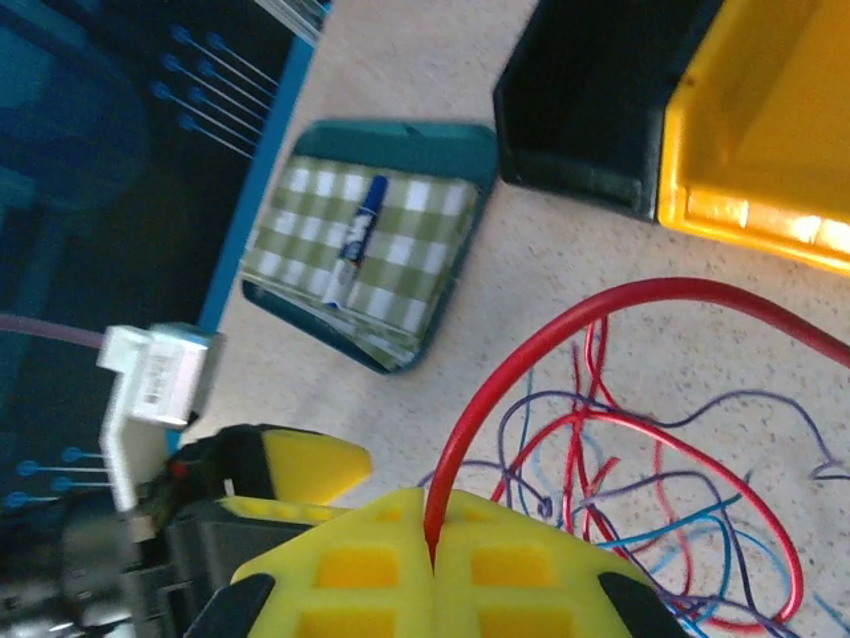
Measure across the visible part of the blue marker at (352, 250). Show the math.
Actual size ≈ 13.0 cm
Opposite edges: (332, 308), (380, 175)
Size in pixels = √((380 − 332)² + (308 − 175)²) = 141 px
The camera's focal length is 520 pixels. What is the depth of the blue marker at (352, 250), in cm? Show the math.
Distance = focal length × actual size / size in pixels = 520 × 13.0 / 141 = 47.9 cm
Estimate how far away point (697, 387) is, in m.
0.287
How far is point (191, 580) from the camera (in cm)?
17.4
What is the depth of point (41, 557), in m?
0.208
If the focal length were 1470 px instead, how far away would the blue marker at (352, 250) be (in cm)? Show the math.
Distance = focal length × actual size / size in pixels = 1470 × 13.0 / 141 = 135.5 cm
